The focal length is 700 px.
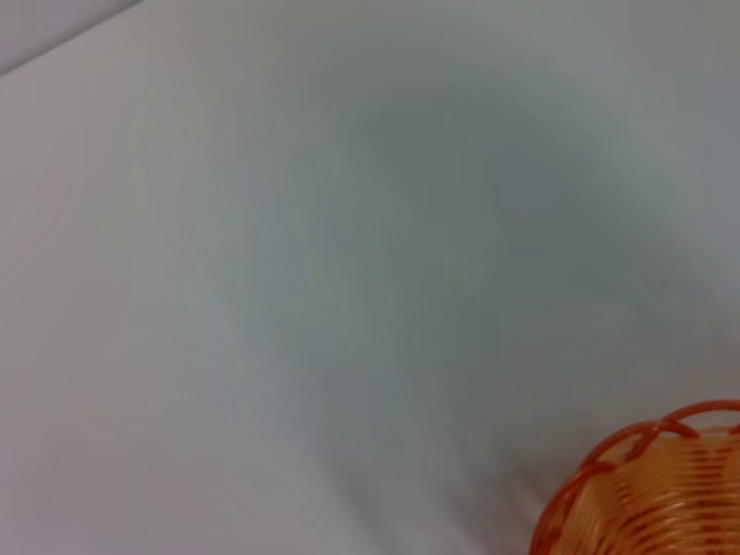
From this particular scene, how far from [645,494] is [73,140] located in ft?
0.790

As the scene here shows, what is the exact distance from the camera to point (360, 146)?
28.6cm

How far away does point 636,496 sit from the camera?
0.215 meters

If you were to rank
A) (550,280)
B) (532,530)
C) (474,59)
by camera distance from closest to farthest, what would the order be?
1. (532,530)
2. (550,280)
3. (474,59)

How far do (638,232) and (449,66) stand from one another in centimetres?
10.6

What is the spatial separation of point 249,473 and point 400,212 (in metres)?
0.113

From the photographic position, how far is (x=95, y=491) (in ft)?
0.746

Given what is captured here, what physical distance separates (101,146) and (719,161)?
251 mm

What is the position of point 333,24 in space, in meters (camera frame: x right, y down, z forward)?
(-0.012, -0.112, 0.310)

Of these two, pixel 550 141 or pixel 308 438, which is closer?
pixel 308 438

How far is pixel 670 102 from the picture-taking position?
1.001ft

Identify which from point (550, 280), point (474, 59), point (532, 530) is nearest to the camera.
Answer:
point (532, 530)

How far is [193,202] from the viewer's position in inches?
10.68

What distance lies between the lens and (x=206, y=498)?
0.229m

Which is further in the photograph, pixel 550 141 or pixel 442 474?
pixel 550 141

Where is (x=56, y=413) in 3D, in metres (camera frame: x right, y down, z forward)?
(-0.102, 0.044, 0.237)

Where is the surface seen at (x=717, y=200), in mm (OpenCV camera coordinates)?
(143, -32, 287)

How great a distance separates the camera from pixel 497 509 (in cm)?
23.3

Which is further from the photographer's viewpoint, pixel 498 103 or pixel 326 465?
pixel 498 103

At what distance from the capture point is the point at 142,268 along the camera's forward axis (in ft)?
0.850

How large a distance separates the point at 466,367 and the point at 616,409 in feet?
0.178

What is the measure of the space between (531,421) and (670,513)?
0.166 ft

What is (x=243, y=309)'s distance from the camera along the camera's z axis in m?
0.255
